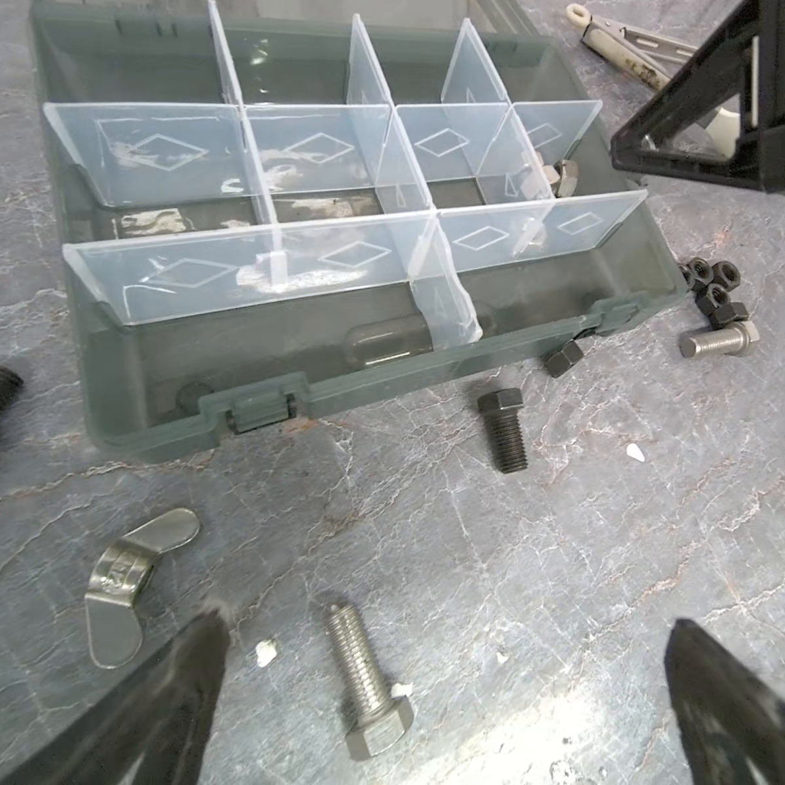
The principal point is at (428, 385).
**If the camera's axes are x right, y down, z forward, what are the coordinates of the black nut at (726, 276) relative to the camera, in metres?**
(0.221, -0.080, 0.346)

